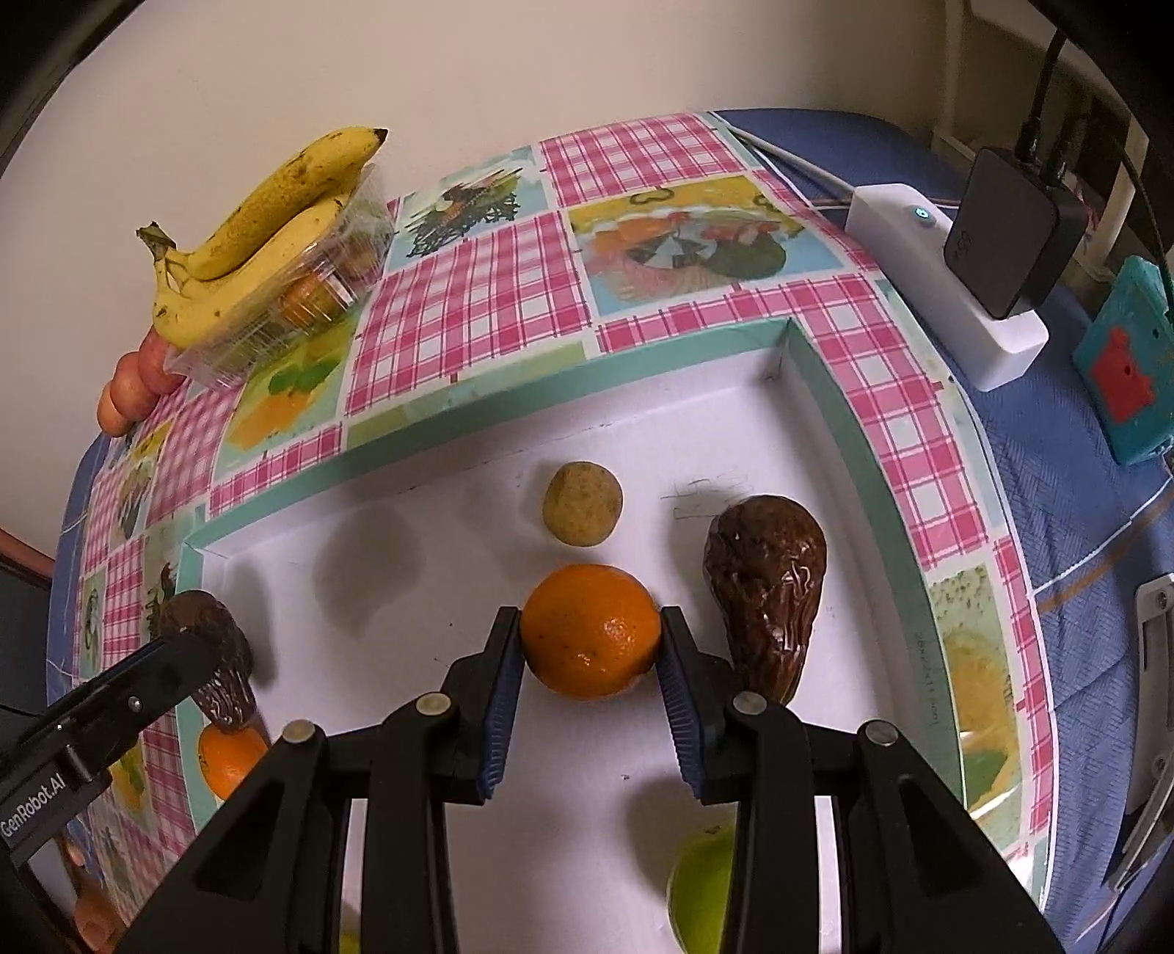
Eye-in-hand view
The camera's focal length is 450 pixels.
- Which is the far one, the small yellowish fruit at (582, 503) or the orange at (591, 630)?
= small yellowish fruit
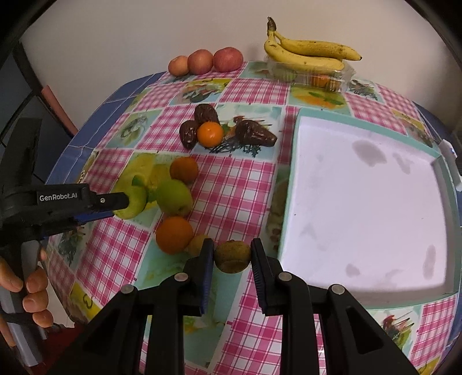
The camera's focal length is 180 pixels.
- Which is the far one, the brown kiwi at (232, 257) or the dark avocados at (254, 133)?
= dark avocados
